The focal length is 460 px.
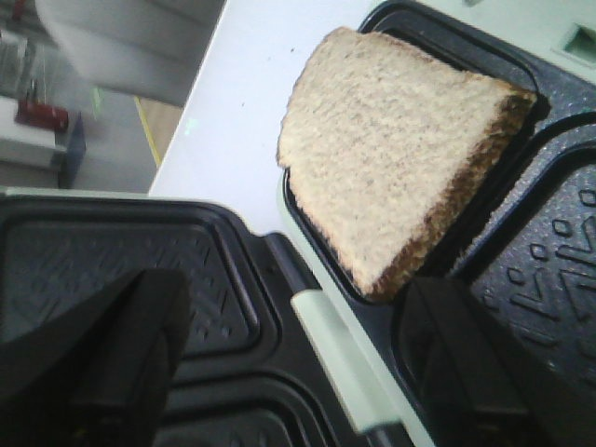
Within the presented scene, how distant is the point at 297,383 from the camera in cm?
20.0

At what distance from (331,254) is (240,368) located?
0.079m

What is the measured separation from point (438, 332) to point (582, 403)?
2.6 centimetres

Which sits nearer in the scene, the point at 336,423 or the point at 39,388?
the point at 39,388

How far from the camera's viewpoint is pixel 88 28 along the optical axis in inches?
43.42

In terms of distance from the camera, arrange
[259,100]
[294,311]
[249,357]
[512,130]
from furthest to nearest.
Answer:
[259,100], [294,311], [249,357], [512,130]

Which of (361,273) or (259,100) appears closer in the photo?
(361,273)

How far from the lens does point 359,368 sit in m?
0.213

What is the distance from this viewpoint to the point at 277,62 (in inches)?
17.43

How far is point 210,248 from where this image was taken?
0.258 metres

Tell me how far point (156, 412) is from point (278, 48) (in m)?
0.404

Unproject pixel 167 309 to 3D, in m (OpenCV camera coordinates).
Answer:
(-0.028, 0.022, 0.096)

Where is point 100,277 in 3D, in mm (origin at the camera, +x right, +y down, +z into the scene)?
(-94, 35, 217)

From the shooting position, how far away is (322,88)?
0.261m

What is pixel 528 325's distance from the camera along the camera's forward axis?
166 millimetres

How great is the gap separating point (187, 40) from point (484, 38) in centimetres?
112.3

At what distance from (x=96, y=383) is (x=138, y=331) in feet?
0.045

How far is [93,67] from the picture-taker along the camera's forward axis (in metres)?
1.091

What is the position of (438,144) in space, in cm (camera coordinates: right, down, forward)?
(5.8, -2.4, 19.0)

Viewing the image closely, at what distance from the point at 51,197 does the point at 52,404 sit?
196 mm

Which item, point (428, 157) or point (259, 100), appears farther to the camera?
point (259, 100)

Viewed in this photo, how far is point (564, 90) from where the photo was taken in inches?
6.44

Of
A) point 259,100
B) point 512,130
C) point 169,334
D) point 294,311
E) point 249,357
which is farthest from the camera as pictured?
point 259,100
